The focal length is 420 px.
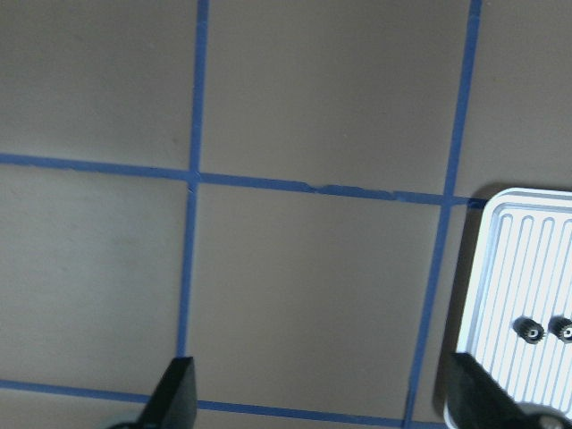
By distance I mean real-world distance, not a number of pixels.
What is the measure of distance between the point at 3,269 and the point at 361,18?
0.42 metres

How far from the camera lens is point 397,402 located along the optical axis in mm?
437

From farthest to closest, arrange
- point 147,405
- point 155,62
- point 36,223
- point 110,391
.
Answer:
point 110,391 > point 36,223 > point 155,62 > point 147,405

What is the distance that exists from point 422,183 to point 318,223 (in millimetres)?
105

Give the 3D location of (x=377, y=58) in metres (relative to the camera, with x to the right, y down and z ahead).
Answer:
(0.080, -0.140, 0.372)

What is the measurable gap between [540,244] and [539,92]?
0.469 feet

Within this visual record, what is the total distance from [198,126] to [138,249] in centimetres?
13.5

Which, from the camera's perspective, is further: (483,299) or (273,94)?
(483,299)

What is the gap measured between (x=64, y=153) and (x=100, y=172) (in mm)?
37

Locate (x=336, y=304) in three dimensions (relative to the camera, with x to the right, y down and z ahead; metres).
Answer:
(0.049, 0.090, 0.417)

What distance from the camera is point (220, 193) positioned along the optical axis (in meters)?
0.40

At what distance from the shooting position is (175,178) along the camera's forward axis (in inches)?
15.53

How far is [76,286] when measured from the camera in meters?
0.42

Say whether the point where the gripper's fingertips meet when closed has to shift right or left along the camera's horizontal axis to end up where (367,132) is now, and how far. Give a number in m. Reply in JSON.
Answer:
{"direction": "right", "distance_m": 0.062}

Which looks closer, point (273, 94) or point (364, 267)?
point (273, 94)

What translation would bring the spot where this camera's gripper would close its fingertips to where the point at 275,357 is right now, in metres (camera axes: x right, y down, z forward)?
(-0.024, 0.091, 0.269)

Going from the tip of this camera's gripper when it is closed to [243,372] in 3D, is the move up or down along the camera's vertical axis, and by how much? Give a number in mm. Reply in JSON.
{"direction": "down", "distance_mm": 107}

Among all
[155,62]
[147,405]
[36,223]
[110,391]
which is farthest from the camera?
[110,391]

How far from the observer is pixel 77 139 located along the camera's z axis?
1.276 ft

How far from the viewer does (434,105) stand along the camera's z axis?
1.243ft

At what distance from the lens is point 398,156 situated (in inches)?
15.29

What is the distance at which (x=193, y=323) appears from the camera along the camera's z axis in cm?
42.3

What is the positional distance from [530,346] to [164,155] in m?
0.41

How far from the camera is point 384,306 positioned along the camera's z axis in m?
0.42

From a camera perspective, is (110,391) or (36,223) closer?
(36,223)

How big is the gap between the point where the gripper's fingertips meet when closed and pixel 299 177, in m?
0.25

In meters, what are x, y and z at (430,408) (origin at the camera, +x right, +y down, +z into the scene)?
(0.150, 0.205, 0.438)
